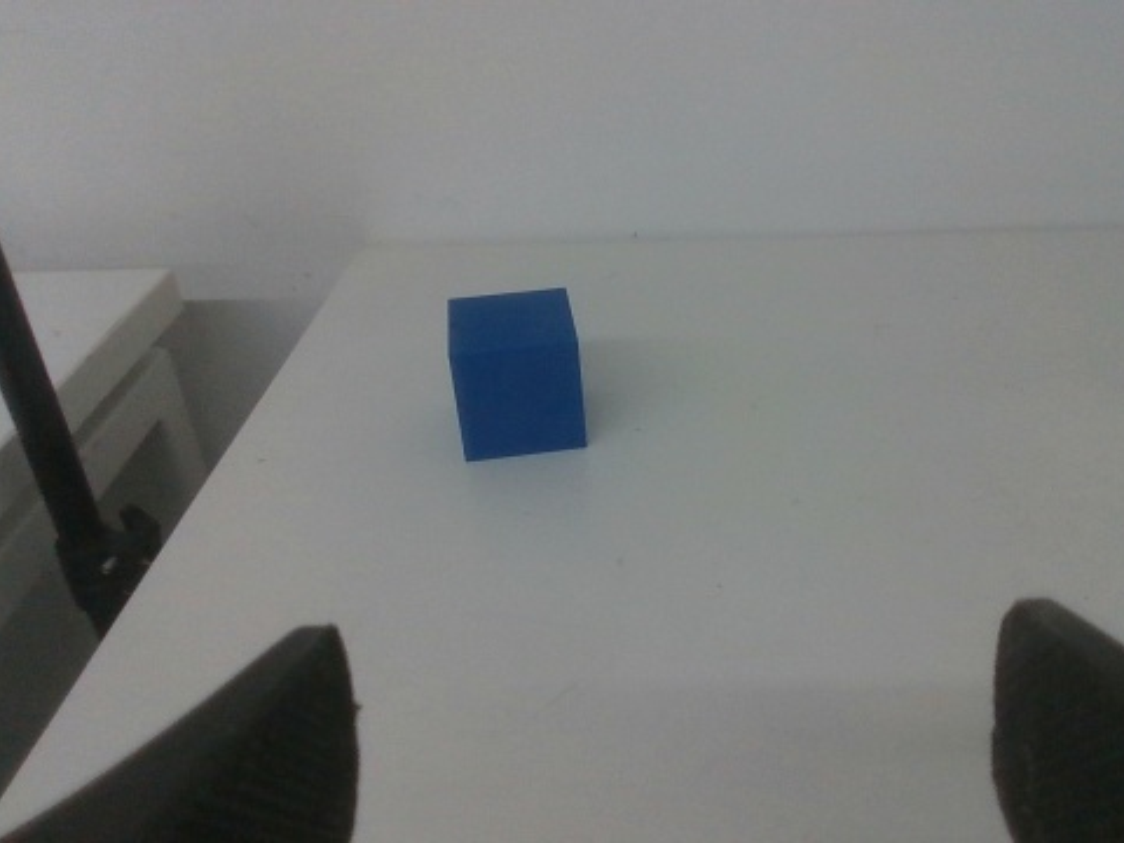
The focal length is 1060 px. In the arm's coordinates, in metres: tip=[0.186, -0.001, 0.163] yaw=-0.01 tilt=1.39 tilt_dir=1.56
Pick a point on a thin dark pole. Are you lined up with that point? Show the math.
Thin dark pole: at (5, 352)
Where the gripper would land, going straight down: below the picture
Gap right in the picture ≈ -0.271 m
Gap up in the picture ≈ 0.309 m
Picture right, in the arm's axes = (cos(yaw), sin(yaw)) = (cos(-0.01), sin(-0.01)) = (1.000, -0.010)
Picture up, in the arm's axes = (-sin(yaw), cos(yaw)) = (0.010, 1.000)
Move = gap right × picture right + gap up × picture up = -0.271 × (1.000, -0.010) + 0.309 × (0.010, 1.000) = (-0.268, 0.312) m
Target = tip + move = (0.186, -0.001) + (-0.268, 0.312) = (-0.082, 0.311) m
Length of the move = √((-0.268)² + 0.312²) = 0.411 m
Lined up (within 0.02 m)? 0.411 ≥ 0.02, so no
